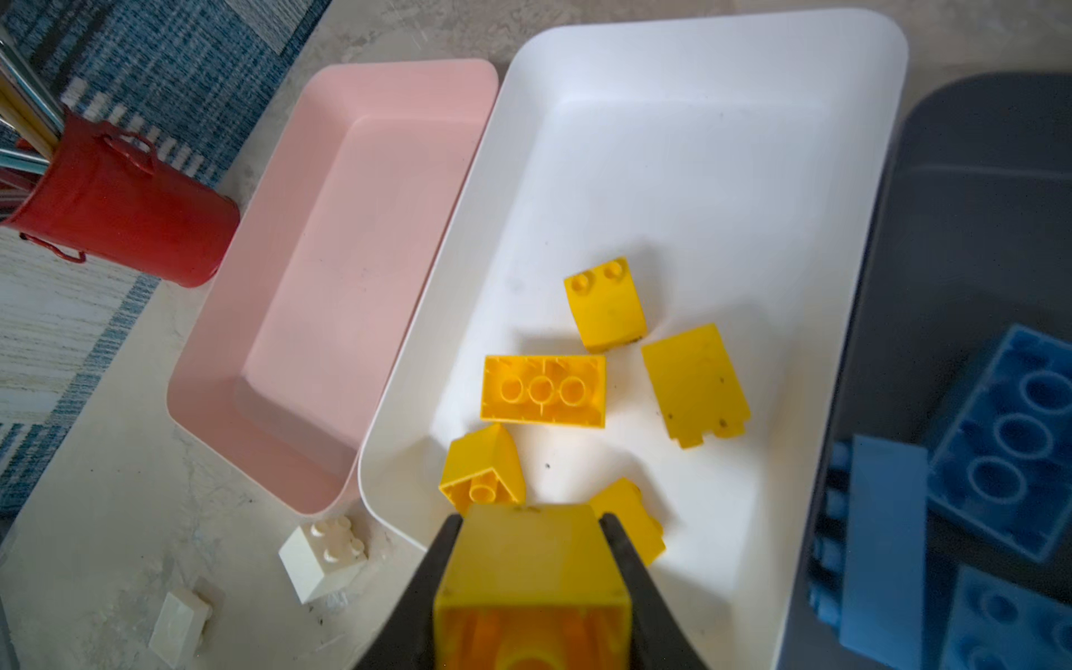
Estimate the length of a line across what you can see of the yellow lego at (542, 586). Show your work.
Actual size ≈ 3.3 cm
Opposite edges: (439, 586), (626, 586)
Apparent size = 626 − 439 = 187 px
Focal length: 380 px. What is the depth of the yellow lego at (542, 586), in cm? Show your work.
Depth = focal length × actual size / apparent size = 380 × 3.3 / 187 = 6.7 cm
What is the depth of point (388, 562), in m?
0.218
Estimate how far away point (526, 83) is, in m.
0.232
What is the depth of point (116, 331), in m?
0.426
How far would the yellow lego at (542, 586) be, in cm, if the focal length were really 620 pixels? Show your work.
Depth = focal length × actual size / apparent size = 620 × 3.3 / 187 = 10.9 cm
